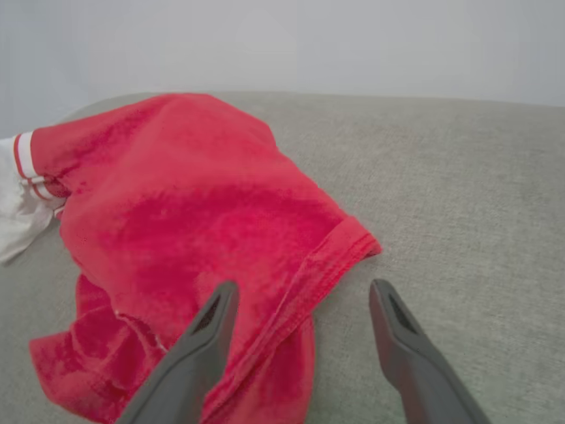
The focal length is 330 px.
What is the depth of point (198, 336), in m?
0.08
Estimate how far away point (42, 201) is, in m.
0.28
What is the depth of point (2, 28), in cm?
73.6
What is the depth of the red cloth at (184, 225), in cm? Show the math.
Real size ≈ 18.6 cm
Edge pixels: (103, 423), (233, 107)
Apparent size = √((233 - 103)² + (423 - 107)²) = 342 px
Distance from the camera = focal length × real size / apparent size = 330 × 18.6 / 342 = 17.9 cm
